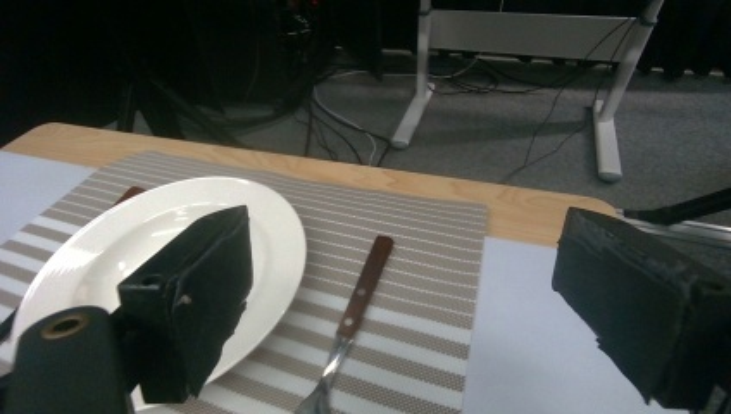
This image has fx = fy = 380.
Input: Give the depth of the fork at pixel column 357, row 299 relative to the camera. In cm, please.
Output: approximately 29.2 cm
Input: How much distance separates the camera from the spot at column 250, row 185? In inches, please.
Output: approximately 14.0 in
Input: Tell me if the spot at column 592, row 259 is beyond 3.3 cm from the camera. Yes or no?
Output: yes
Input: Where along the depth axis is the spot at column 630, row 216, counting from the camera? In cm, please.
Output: approximately 114.4 cm
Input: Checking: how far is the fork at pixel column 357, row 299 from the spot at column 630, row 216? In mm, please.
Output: approximately 1184 mm
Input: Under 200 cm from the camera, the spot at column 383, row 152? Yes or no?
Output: yes
